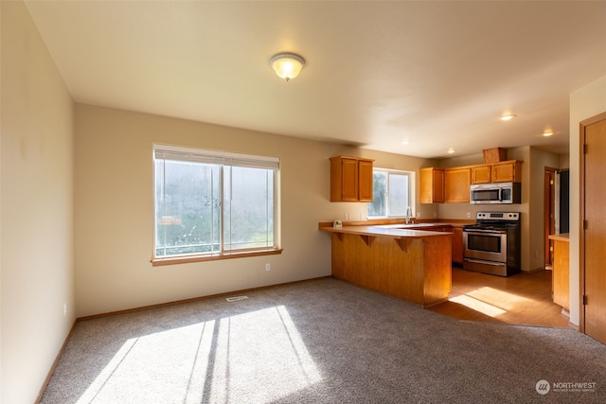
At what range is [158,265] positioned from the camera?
12.2 feet

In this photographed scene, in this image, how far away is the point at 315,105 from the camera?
133 inches

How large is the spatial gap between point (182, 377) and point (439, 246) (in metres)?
3.34

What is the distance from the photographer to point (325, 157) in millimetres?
5234

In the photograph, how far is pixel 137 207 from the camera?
361 cm

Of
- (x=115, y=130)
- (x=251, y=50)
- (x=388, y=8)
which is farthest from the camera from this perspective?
(x=115, y=130)

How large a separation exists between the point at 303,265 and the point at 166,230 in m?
2.25

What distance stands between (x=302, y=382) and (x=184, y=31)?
2.64 m

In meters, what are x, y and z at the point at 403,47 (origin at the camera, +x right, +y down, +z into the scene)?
(0.76, -1.16, 2.17)

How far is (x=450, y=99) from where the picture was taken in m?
3.18

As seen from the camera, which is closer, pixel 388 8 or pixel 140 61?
pixel 388 8

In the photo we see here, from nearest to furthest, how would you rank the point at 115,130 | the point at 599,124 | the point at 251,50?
1. the point at 251,50
2. the point at 599,124
3. the point at 115,130

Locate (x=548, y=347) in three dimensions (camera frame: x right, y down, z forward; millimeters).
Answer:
(2224, 1320, 2615)

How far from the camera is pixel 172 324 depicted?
317 cm

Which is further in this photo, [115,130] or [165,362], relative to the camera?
[115,130]

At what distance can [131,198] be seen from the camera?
11.7ft

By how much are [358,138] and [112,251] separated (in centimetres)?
396

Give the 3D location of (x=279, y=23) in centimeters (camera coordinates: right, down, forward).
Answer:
(-15, -117, 189)

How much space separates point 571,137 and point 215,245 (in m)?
4.48

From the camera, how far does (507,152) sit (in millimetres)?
5895

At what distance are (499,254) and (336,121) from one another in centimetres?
410

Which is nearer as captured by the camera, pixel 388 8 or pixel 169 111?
pixel 388 8

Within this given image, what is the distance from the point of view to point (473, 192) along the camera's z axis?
20.1 ft
